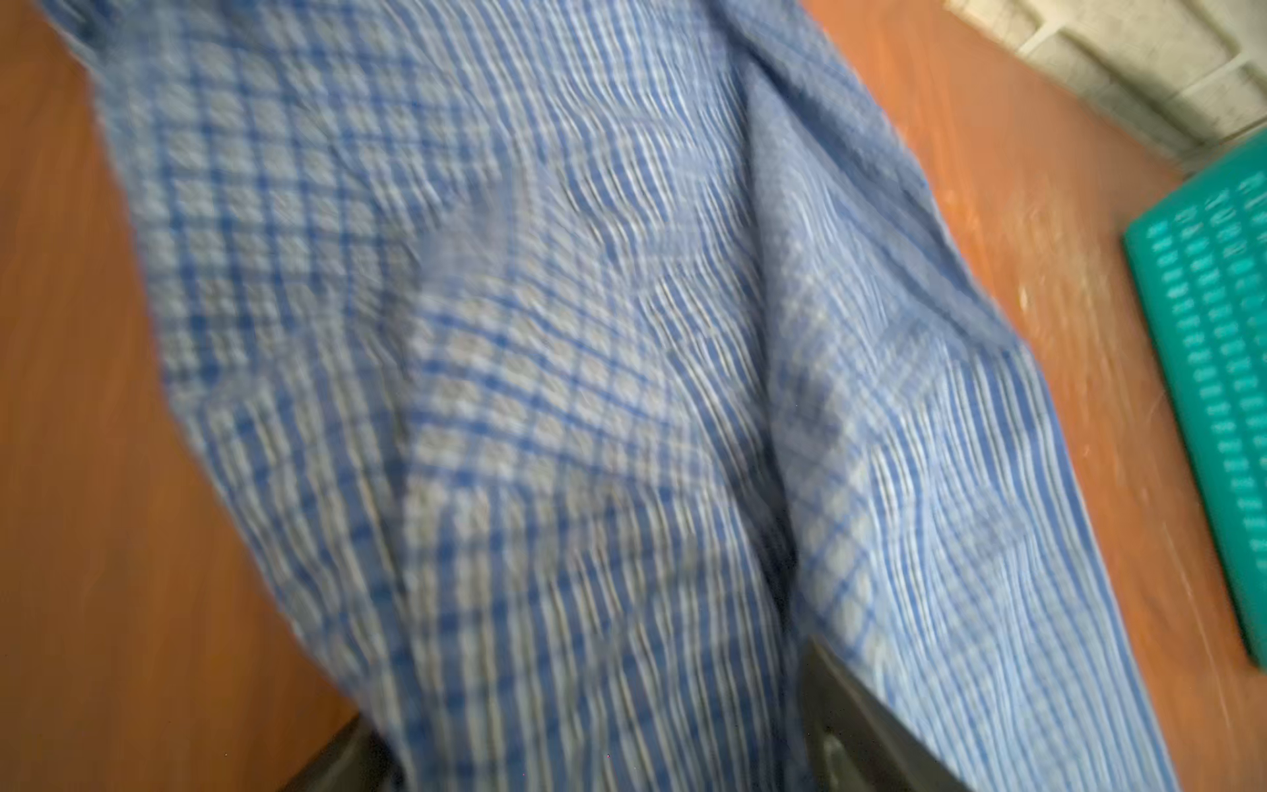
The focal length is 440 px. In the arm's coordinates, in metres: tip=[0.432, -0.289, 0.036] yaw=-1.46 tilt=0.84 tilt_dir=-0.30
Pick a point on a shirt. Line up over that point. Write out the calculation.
Shirt: at (675, 229)
Spot straight below the gripper: (607, 657)
Gap right in the image: about 0.021 m
Gap up in the image: about 0.109 m
Image right, in the arm's axes = (cos(yaw), sin(yaw)) = (cos(-1.46), sin(-1.46)) = (0.111, -0.994)
Image up, in the arm's axes = (-sin(yaw), cos(yaw)) = (0.994, 0.111)
Move = gap right * image right + gap up * image up = 0.021 * (0.111, -0.994) + 0.109 * (0.994, 0.111) = (0.111, -0.009) m
New position = tip + move = (0.432, -0.289) + (0.111, -0.009) = (0.543, -0.298) m
Distance to move = sqrt(0.111^2 + (-0.009)^2) = 0.111 m
Already lined up (within 0.02 m)? 0.111 >= 0.02, so no
